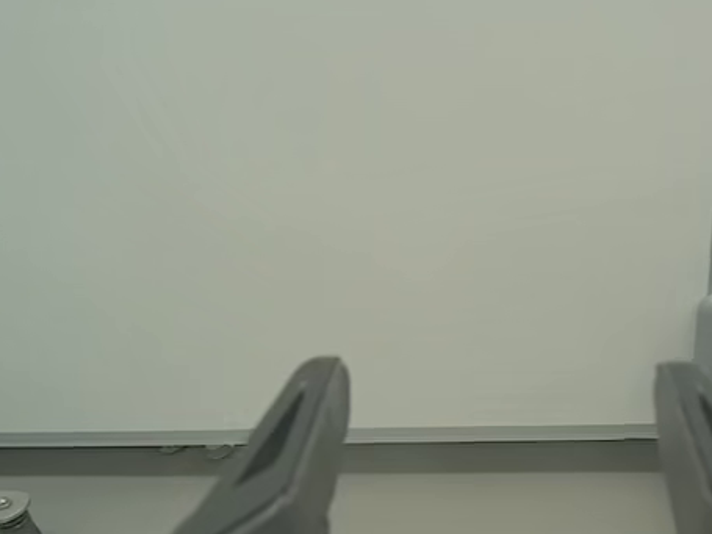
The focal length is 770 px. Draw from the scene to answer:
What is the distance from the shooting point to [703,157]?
0.679 meters

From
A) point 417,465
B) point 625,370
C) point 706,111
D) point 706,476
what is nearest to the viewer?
point 706,476

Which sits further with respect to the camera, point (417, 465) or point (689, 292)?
point (417, 465)

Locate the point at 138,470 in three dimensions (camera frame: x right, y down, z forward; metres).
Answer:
(-0.268, 0.256, 0.994)

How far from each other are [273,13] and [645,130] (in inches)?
13.75

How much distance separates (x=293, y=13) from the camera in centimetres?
70.8

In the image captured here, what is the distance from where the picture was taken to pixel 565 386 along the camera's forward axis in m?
0.797

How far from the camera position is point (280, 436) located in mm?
98

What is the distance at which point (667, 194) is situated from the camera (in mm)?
699

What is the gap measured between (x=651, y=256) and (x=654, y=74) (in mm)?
173

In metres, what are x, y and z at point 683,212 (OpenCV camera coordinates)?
(0.311, -0.053, 0.702)

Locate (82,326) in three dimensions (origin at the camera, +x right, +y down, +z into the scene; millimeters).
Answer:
(-292, 67, 882)

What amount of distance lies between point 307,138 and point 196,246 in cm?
16.7

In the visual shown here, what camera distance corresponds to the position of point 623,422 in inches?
31.54

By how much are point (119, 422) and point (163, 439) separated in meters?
0.053

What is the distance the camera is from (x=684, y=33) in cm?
64.4

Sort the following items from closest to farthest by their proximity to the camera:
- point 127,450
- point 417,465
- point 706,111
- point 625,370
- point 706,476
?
point 706,476
point 706,111
point 625,370
point 417,465
point 127,450

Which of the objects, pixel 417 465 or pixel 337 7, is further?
pixel 417 465

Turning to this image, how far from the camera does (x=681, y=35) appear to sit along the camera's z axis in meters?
0.645

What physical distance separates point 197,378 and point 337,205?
0.266 m

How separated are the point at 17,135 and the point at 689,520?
823mm

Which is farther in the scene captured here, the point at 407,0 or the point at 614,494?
the point at 614,494

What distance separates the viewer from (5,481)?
1.021 meters
